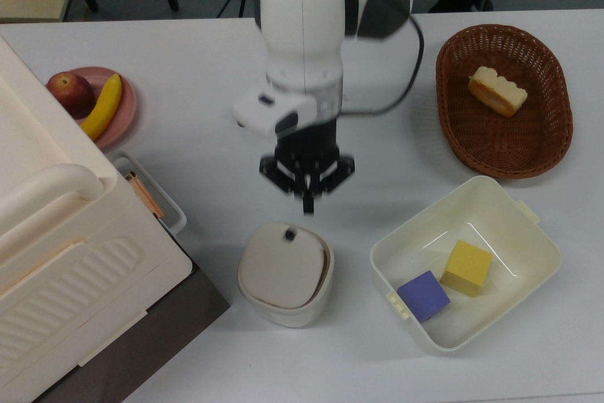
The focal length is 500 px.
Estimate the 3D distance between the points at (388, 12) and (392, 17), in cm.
0.8
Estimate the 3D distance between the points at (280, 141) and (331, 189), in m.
0.11
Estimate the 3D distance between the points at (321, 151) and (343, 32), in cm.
14.8
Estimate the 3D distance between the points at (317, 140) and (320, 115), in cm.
4.0
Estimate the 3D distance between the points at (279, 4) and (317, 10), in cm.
3.6
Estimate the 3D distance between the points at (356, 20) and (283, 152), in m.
0.18
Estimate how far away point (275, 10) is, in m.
0.48
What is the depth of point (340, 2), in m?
0.49
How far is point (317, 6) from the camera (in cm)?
47.2
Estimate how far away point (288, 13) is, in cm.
47.6
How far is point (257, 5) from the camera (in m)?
0.55
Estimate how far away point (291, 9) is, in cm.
47.3
